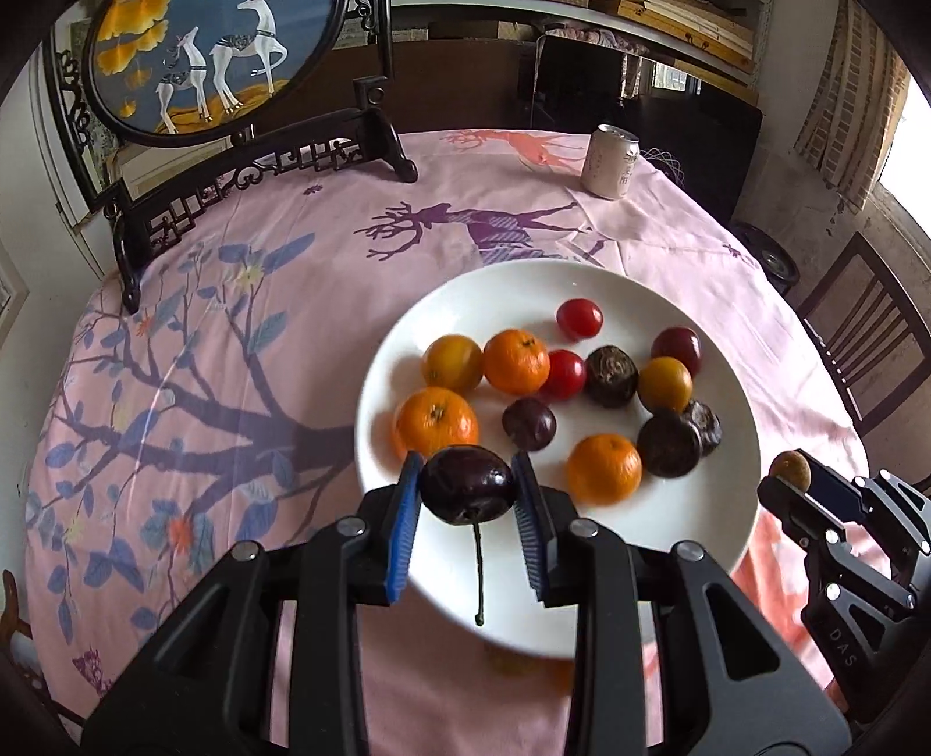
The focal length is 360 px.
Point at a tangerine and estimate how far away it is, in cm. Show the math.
Pixel: (515, 360)
Edges: (483, 362), (549, 362)
Apparent size = 549 − 483 = 66 px
True size ≈ 3.6 cm
Depth = focal length × true size / apparent size = 360 × 3.6 / 66 = 19.6 cm
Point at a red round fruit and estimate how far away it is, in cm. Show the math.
Pixel: (580, 318)
Edges: (575, 299), (585, 338)
Apparent size = √((585 − 575)² + (338 − 299)²) = 40 px
True size ≈ 2.8 cm
Depth = focal length × true size / apparent size = 360 × 2.8 / 40 = 25.2 cm
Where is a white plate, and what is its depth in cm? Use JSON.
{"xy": [709, 507], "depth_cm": 17.4}
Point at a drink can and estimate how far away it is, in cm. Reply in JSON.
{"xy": [612, 153], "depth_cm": 34.4}
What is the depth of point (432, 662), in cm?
13.6
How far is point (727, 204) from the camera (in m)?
1.063
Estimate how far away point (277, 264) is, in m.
0.289
